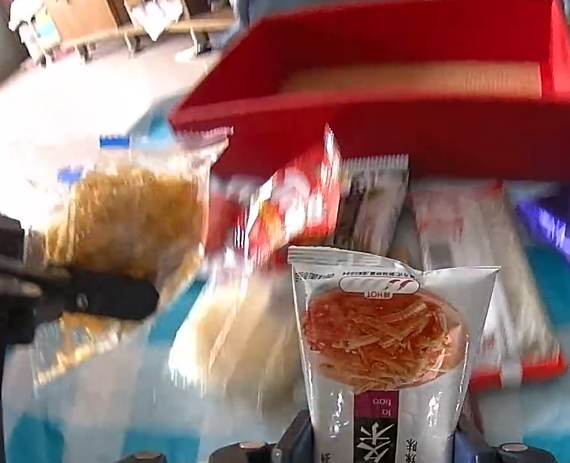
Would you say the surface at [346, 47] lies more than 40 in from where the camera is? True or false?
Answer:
False
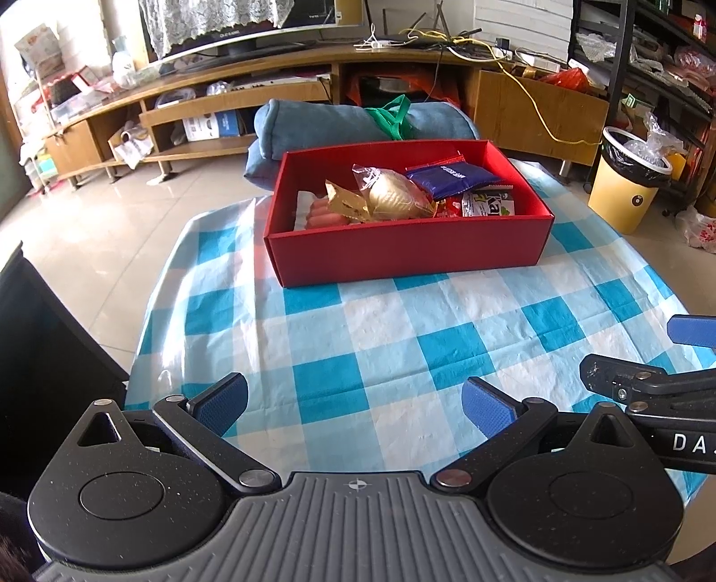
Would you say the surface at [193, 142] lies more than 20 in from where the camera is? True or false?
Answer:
True
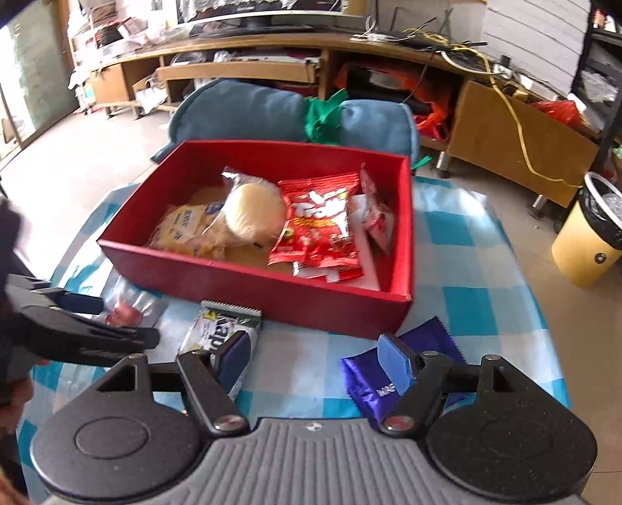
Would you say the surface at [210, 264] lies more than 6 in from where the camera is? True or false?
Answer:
True
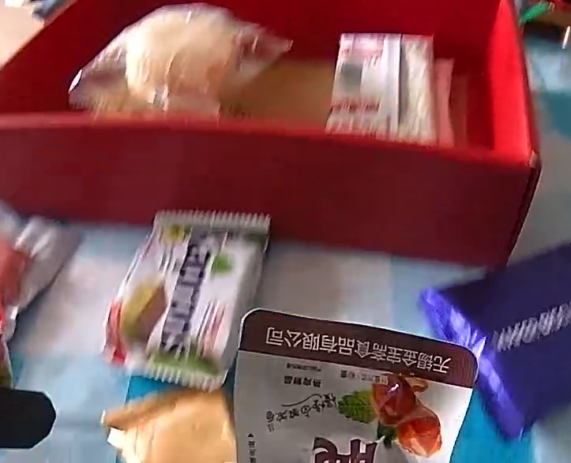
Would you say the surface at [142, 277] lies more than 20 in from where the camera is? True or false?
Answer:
False
